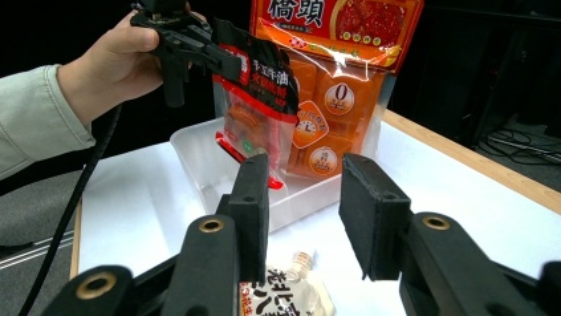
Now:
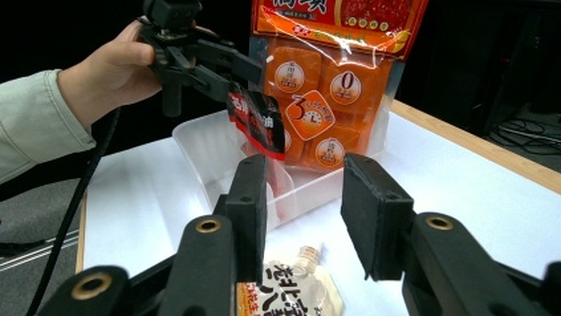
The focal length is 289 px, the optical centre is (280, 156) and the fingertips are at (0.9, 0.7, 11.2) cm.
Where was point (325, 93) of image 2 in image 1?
[320, 104]
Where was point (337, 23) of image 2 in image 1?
[332, 36]
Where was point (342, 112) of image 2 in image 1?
[336, 122]
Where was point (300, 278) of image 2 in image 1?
[293, 282]
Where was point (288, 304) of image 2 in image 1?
[281, 308]
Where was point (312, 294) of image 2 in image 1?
[304, 298]
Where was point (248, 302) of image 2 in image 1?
[242, 305]
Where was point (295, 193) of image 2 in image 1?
[289, 199]
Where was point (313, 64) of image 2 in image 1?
[308, 75]
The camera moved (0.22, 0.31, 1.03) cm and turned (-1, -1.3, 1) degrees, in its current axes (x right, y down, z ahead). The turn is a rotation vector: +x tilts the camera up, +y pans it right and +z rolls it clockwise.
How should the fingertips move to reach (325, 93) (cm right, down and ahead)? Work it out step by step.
Match in image 1: (320, 104)
Lens distortion: small
Without the rotation = (320, 104) rotated by (1, 1.3, -1) degrees = (326, 98)
Disparity in y = 98 - 93 = 5 px, too small to triangulate
Depth by eye ≈ 34.3 cm
Right of the camera = (x - centre x) × depth / focal length = (325 - 280) × 34.3 / 289 = 5.3 cm
Down from the camera = (y - centre y) × depth / focal length = (93 - 156) × 34.3 / 289 = -7.5 cm
Offset = (right, down, depth) - fingertips = (5.3, -7.5, 34.3) - (0.9, 0.7, 11.2) = (4.4, -8.2, 23.1) cm
Between the fingers? no
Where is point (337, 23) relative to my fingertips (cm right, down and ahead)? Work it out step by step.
Match in image 1: (332, 36)
Lens distortion: small
Without the rotation = (332, 36) rotated by (1, 1.3, -1) degrees = (337, 29)
Disparity in y = 29 - 23 = 6 px, too small to triangulate
Depth by eye ≈ 32.3 cm
Right of the camera = (x - centre x) × depth / focal length = (337 - 280) × 32.3 / 289 = 6.4 cm
Down from the camera = (y - centre y) × depth / focal length = (23 - 156) × 32.3 / 289 = -14.9 cm
Offset = (right, down, depth) - fingertips = (6.4, -14.9, 32.3) - (0.9, 0.7, 11.2) = (5.5, -15.6, 21.1) cm
Between the fingers? no
